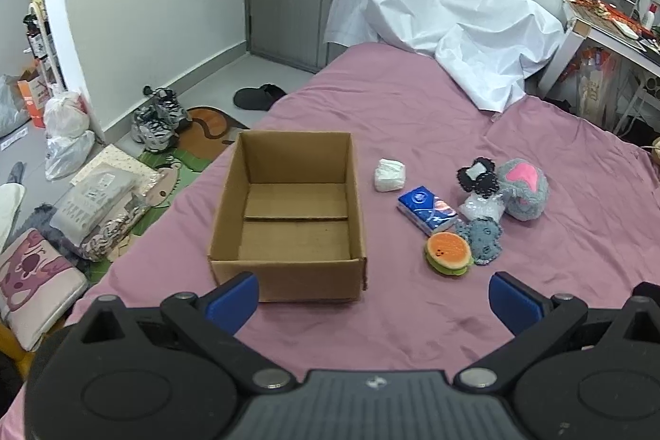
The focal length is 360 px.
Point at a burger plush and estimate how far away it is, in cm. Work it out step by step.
Location: (449, 253)
Opposite edges: (424, 254), (471, 254)
Size in the image = 471 - 424 = 47 px
True size: about 5.8 cm
Depth = focal length * true size / size in the image = 360 * 5.8 / 47 = 44.4 cm
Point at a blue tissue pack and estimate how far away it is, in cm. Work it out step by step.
Location: (425, 210)
Opposite edges: (407, 192), (446, 228)
Size in the image = sqrt((446 - 407)^2 + (228 - 192)^2) = 53 px
True size: about 7.4 cm
Depth = focal length * true size / size in the image = 360 * 7.4 / 53 = 50.3 cm
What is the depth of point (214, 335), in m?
0.071
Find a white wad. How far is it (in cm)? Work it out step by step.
Location: (389, 175)
Opposite edges: (373, 175), (405, 175)
Size in the image = 405 - 373 = 32 px
True size: about 4.7 cm
Depth = focal length * true size / size in the image = 360 * 4.7 / 32 = 52.9 cm
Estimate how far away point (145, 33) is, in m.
1.075
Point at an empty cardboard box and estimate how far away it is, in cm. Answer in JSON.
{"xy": [289, 213], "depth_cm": 46.2}
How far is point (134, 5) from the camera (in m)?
0.959
